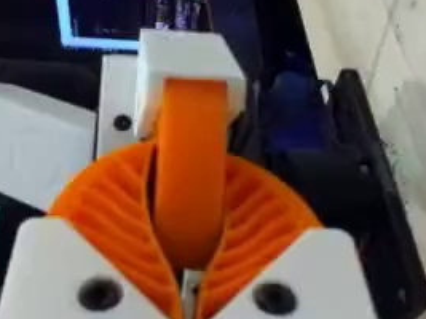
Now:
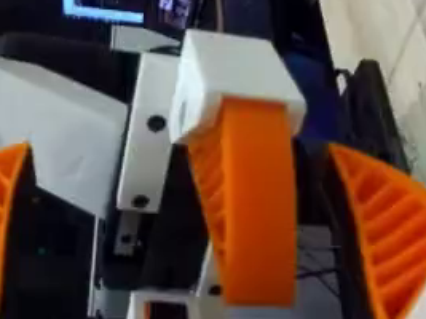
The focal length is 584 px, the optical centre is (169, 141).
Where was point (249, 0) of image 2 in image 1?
[239, 20]
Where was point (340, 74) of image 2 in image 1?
[323, 84]
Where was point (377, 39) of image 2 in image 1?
[356, 49]
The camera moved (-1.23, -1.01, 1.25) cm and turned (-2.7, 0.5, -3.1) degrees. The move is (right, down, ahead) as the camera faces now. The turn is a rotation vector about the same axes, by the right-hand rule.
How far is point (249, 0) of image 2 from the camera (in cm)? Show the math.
Match in image 1: (239, 20)
Lens distortion: small
With the camera's turn undone = (239, 20) rotated by (2.7, -0.5, 3.1) degrees = (242, -5)
Parallax in x = 242 - 249 = -7 px, too small to triangulate
Estimated depth: about 98.5 cm
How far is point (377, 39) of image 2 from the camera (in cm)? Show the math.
Match in image 1: (356, 49)
Lens distortion: small
With the camera's turn undone = (356, 49) rotated by (2.7, -0.5, 3.1) degrees = (357, 31)
Parallax in x = 357 - 377 = -20 px
Pixels from centre = 357 - 169 = 188 px
Depth = (focal length * move right - pixels from centre * move ahead) / parallax = (584 * (-1.23) - 188 * 1.25) / (-20) = (-718.32 - 235) / (-20) = -953.32 / (-20) = 47.7 cm
